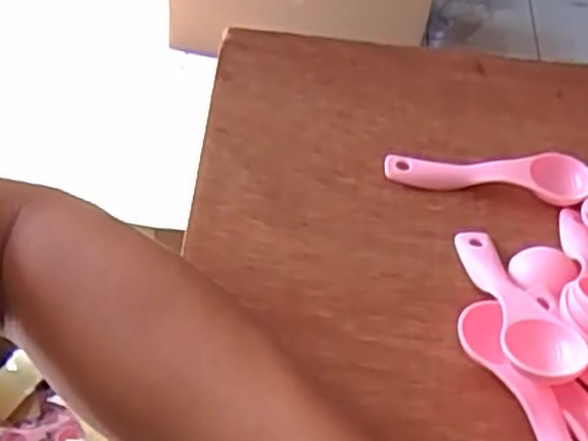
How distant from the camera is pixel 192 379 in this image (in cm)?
28.8

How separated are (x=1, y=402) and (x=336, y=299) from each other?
0.830m

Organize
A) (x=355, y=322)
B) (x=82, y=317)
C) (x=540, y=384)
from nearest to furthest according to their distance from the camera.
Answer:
(x=82, y=317), (x=540, y=384), (x=355, y=322)

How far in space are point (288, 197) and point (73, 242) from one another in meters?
0.137

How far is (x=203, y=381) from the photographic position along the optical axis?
0.289m

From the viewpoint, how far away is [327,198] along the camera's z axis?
45.1cm

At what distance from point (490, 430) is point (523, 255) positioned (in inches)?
4.14

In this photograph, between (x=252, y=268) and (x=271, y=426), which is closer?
(x=271, y=426)

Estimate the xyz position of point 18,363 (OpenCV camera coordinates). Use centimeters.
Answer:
(-38.0, 19.8, 110.2)

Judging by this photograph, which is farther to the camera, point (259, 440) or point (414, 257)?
point (414, 257)

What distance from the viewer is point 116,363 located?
29.8 centimetres

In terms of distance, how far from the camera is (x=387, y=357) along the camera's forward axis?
1.241 ft

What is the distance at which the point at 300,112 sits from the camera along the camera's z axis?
49.5 centimetres

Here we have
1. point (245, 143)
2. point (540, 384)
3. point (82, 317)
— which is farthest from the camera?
point (245, 143)

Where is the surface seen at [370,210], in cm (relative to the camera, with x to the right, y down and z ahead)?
(4.3, -0.5, 44.9)

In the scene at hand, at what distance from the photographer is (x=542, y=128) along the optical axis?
519 mm

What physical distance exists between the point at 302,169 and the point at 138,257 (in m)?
0.148

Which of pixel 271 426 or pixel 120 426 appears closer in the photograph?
pixel 271 426

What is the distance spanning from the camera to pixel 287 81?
20.63 inches

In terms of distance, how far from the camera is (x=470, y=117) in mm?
511

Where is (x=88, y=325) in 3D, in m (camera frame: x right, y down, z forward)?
(-0.078, 0.040, 0.305)

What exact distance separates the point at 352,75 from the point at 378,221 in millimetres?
138
